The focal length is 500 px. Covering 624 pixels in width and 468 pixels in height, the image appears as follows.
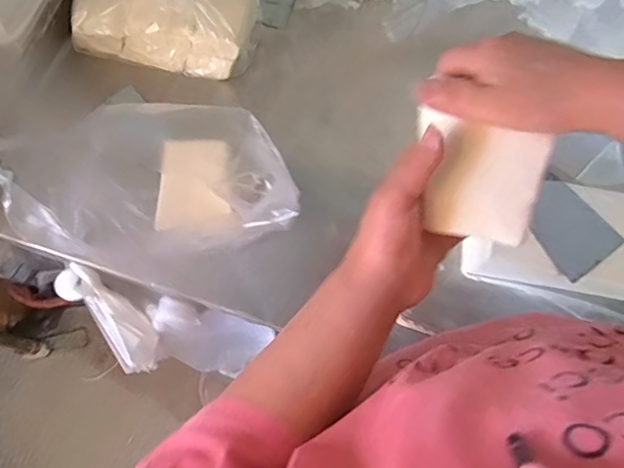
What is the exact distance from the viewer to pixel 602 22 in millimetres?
752

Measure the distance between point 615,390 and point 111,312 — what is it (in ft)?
1.670

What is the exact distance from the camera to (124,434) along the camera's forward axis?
4.063 feet

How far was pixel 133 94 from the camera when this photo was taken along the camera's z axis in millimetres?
604

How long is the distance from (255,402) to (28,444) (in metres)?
1.162

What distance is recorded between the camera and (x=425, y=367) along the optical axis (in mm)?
314

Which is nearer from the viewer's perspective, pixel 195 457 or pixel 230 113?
pixel 195 457

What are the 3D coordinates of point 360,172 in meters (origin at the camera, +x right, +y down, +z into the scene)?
(0.059, -0.081, 0.646)

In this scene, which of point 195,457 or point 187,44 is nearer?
point 195,457

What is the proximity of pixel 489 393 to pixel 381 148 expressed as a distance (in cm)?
43.4

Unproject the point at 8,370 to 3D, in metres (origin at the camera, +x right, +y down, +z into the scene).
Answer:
(-0.746, 0.333, 1.209)

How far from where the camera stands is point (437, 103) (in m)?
0.348

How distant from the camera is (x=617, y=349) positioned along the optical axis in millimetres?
301

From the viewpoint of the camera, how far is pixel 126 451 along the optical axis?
1.228 metres

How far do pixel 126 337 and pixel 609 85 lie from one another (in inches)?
21.12

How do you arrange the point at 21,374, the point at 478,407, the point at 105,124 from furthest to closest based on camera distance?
the point at 21,374
the point at 105,124
the point at 478,407

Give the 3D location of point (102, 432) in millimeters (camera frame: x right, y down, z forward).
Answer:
(-512, 476, 1234)

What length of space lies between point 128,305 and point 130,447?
78.7 cm

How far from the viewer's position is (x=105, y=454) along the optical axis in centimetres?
122.5

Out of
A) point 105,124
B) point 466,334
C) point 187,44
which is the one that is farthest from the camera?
point 187,44

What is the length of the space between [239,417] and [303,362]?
0.163ft

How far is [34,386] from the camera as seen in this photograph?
3.997 ft

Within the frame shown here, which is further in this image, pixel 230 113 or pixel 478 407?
pixel 230 113
